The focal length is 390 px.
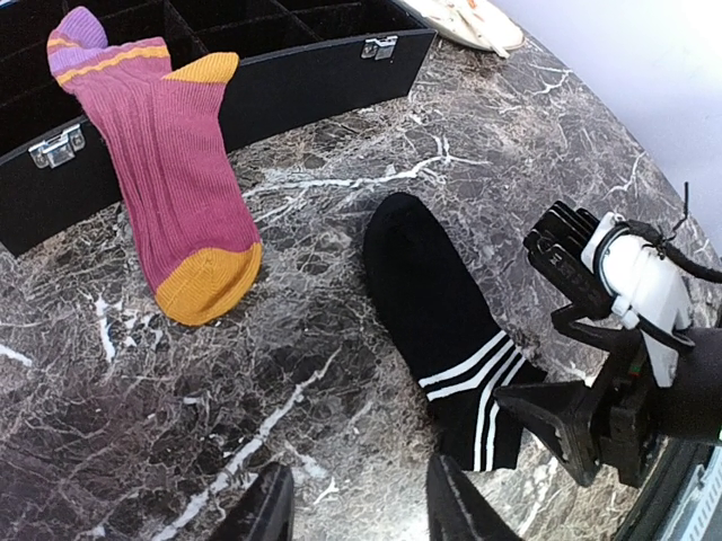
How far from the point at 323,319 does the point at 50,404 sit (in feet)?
0.557

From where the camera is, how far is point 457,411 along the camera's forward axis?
211mm

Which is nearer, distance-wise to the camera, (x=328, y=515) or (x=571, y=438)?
(x=571, y=438)

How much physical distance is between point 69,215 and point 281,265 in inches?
5.64

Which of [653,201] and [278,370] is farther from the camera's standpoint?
[653,201]

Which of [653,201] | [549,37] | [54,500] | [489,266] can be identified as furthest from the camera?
[549,37]

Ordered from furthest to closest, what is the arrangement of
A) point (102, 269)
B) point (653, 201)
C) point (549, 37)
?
1. point (549, 37)
2. point (653, 201)
3. point (102, 269)

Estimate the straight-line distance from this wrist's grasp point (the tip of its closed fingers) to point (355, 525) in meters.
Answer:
0.117

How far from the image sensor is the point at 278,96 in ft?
0.789

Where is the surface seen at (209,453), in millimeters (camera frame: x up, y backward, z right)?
(-94, -176, -73)

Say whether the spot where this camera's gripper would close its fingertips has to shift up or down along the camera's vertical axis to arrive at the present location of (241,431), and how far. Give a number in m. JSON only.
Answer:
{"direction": "down", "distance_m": 0.029}

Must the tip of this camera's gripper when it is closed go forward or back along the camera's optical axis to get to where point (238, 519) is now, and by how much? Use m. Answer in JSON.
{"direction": "back", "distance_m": 0.028}

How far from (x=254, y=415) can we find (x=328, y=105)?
228 mm

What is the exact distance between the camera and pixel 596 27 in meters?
0.475

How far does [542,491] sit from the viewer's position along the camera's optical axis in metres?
0.205

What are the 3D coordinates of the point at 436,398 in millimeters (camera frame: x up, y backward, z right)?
(-74, -214, 49)

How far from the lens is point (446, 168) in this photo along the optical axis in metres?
0.305

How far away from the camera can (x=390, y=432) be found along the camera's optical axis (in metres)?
0.204

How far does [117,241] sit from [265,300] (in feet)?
0.338

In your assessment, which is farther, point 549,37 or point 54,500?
point 549,37

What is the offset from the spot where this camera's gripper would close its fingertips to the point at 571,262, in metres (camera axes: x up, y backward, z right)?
(0.058, -0.051, 0.089)

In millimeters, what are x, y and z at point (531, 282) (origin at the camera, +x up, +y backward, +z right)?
(-8, -276, 139)

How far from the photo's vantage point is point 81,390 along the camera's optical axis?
0.559ft

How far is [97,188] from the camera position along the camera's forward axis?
0.652 ft

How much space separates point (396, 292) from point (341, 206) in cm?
7.1

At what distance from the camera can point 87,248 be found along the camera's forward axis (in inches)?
8.04

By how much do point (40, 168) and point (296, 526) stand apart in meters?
0.233
